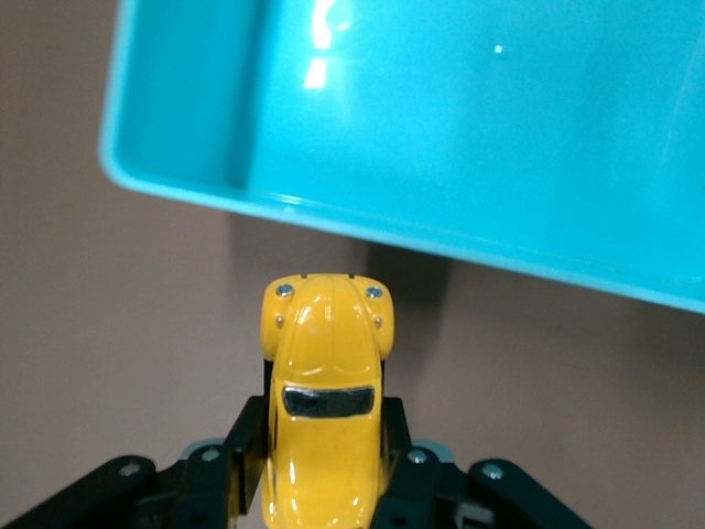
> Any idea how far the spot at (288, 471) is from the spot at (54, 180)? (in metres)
Approx. 0.25 metres
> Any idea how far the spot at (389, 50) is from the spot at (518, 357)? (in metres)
Approx. 0.20 metres
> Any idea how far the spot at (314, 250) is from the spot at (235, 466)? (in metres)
Approx. 0.16 metres
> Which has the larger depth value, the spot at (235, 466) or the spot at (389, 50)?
The spot at (389, 50)
